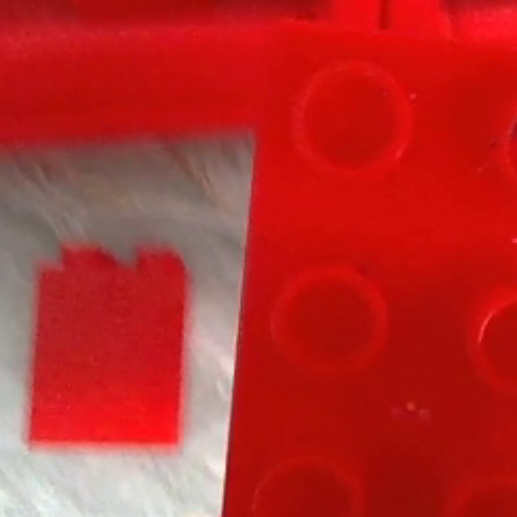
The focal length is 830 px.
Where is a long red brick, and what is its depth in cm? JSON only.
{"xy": [416, 397], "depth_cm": 7.4}
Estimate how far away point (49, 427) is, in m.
0.170
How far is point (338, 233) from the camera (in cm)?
7.2
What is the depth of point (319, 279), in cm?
7.2
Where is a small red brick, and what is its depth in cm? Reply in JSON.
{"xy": [108, 349], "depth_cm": 17.3}
